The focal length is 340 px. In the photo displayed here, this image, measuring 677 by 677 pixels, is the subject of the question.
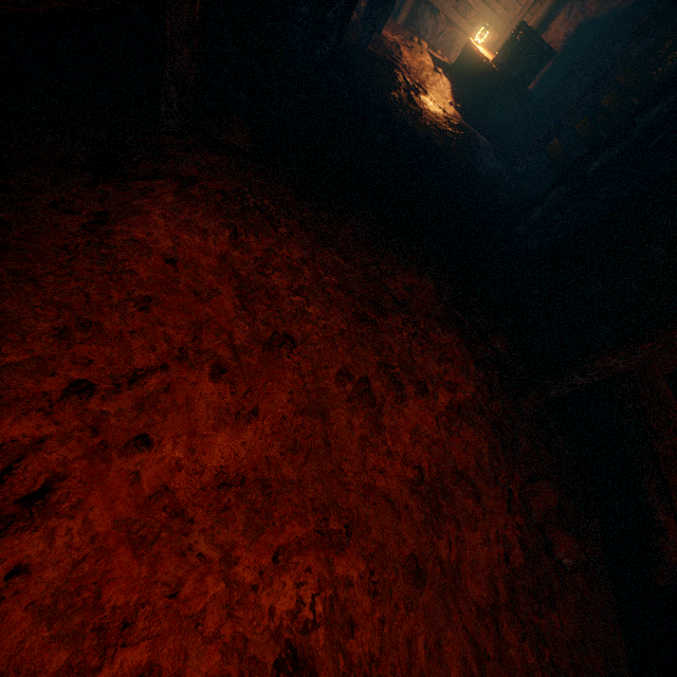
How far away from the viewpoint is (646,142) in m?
4.39

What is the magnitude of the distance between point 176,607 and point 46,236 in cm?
208

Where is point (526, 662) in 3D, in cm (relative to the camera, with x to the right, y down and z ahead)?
(116, 200, 209)

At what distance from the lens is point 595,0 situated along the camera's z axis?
9578mm

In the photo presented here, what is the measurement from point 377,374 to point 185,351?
1.36m

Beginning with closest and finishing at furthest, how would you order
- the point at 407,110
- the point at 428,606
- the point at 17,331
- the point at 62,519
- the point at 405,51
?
1. the point at 62,519
2. the point at 17,331
3. the point at 428,606
4. the point at 407,110
5. the point at 405,51

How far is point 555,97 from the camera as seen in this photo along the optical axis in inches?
352

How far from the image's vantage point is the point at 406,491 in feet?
7.63

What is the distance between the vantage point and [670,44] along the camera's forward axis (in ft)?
18.4

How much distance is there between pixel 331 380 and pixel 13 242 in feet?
6.53

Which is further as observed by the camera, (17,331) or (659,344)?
(659,344)

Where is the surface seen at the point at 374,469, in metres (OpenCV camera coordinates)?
(0.25, 0.88, 2.28)

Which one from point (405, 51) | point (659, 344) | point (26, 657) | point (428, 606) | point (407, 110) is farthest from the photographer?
point (405, 51)

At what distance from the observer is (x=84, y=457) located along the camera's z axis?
5.01ft

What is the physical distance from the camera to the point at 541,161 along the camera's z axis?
860 centimetres

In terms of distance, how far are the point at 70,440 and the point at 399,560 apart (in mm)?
1880

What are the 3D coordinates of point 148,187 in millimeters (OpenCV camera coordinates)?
(-1349, -1071, 2404)

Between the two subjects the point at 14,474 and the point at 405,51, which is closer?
the point at 14,474

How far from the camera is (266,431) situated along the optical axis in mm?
2049

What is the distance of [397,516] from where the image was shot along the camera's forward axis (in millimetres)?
2186

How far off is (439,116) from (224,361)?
7474 millimetres

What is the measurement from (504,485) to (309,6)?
6.21 m
